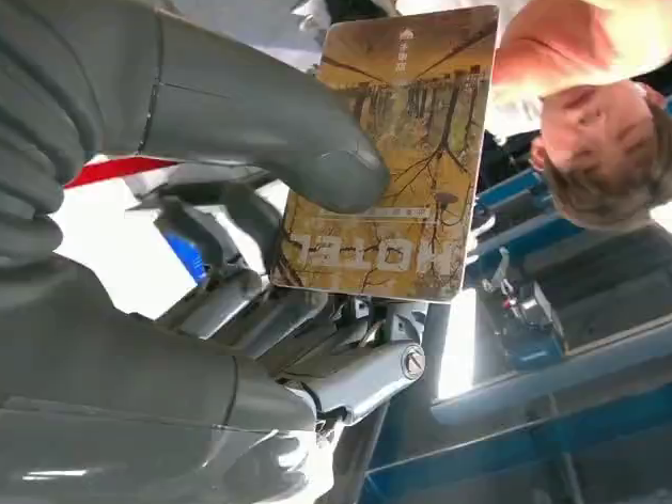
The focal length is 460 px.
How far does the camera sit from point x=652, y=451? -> Roughly 184 cm.
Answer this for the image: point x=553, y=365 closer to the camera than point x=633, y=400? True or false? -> False
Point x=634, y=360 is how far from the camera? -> Somewhere near 208 cm.
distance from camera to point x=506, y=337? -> Estimated at 218 cm.
